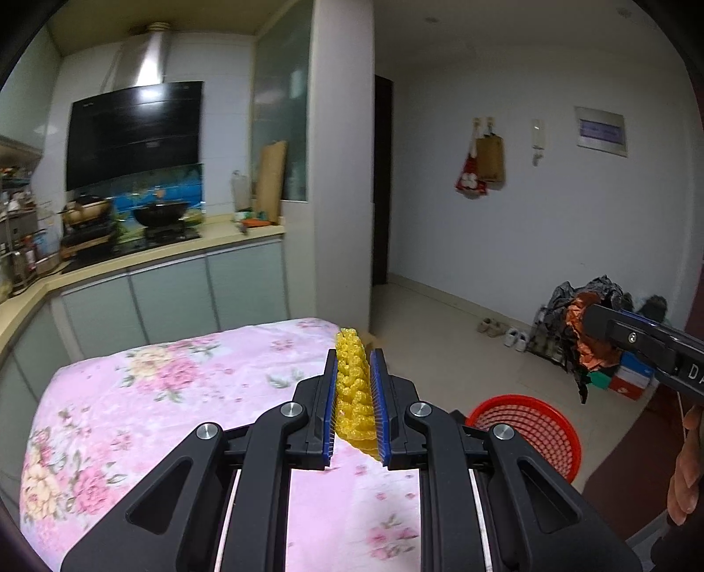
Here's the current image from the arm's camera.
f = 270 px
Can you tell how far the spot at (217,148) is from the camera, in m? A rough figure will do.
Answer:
It's about 1.33 m away.
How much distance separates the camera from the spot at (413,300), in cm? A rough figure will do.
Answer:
Roughly 231 cm.
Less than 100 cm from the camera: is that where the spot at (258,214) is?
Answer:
No.
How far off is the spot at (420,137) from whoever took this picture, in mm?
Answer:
About 1995 mm from the camera.
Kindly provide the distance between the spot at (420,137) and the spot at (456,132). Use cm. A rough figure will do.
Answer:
Close to 34 cm.
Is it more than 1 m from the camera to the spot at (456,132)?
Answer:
Yes.
